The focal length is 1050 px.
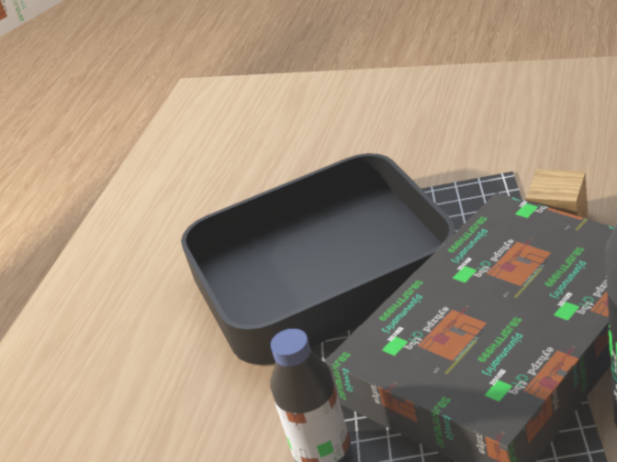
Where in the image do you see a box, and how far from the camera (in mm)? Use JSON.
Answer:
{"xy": [487, 336], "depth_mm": 924}

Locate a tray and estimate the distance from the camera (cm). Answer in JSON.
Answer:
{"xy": [313, 252], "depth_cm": 115.9}

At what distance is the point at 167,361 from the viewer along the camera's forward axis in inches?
42.35

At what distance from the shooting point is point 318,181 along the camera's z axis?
1207 mm

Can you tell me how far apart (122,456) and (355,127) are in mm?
561

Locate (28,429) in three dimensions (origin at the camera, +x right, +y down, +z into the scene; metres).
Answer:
(-0.276, 0.196, 1.041)

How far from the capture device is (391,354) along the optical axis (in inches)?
36.73

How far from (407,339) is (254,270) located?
26.4cm

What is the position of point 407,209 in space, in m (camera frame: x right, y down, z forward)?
(0.112, -0.025, 1.185)

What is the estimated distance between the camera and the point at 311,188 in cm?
120.8

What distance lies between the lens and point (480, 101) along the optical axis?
134.6 centimetres

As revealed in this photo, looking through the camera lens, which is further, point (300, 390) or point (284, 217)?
point (284, 217)

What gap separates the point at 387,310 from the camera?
3.216ft

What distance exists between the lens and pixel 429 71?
4.714 feet

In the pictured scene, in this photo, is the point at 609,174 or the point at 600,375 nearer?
the point at 600,375

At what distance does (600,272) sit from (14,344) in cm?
62.8

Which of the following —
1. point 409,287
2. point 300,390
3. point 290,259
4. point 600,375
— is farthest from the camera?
point 290,259

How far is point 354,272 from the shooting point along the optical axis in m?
1.115

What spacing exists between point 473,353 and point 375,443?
0.387 ft
